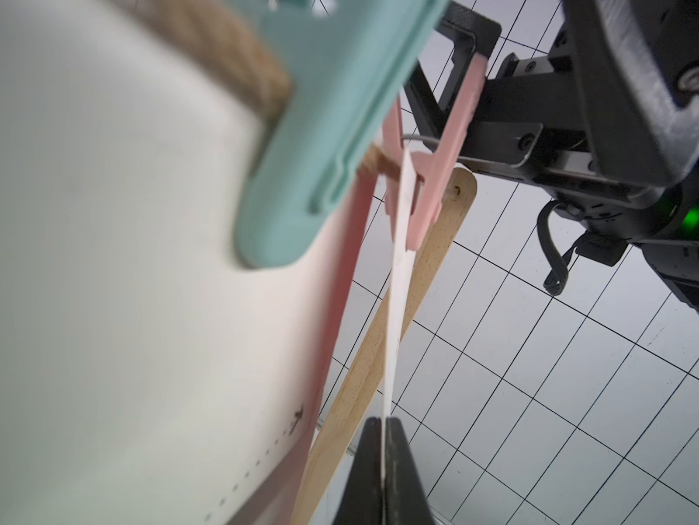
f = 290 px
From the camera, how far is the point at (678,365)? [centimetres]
approximately 41.4 centimetres

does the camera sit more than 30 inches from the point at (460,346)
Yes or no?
no

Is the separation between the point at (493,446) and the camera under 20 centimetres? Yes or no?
no

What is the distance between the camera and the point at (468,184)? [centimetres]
approximately 20.1 centimetres

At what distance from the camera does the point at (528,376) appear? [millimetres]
approximately 491 millimetres

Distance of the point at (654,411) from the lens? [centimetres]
approximately 42.8 centimetres

